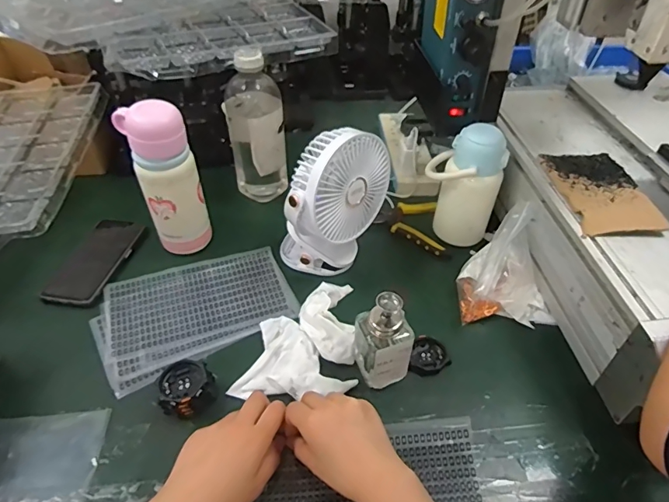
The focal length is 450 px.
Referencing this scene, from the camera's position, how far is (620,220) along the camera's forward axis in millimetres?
505

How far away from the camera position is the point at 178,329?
1.914 feet

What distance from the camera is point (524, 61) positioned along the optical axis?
3.505ft

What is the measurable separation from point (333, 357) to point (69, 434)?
28.6cm

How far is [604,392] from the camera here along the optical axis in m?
0.474

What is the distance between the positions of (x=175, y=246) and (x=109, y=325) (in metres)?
0.140

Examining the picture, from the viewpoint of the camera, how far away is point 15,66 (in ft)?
2.973

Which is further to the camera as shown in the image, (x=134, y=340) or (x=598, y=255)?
(x=134, y=340)

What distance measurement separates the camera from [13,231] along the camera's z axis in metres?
0.525

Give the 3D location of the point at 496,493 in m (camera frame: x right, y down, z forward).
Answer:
(0.161, 0.240, 0.438)

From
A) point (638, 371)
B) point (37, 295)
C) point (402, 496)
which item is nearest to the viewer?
point (402, 496)

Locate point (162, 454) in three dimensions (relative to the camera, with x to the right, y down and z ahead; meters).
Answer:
(-0.176, 0.210, 0.477)

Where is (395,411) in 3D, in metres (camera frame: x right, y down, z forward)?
(0.070, 0.180, 0.504)

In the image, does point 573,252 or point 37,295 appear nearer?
point 573,252

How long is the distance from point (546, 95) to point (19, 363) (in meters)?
0.853

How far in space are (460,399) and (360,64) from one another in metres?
0.842

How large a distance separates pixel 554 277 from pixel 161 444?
0.496 m

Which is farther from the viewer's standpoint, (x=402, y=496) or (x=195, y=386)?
(x=195, y=386)

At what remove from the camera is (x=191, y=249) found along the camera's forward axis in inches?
26.86

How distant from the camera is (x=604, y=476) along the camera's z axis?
0.449 metres

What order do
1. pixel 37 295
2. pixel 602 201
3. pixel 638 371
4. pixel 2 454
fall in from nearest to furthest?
1. pixel 638 371
2. pixel 2 454
3. pixel 602 201
4. pixel 37 295

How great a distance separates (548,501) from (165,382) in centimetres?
41.0

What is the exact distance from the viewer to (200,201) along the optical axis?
0.640m
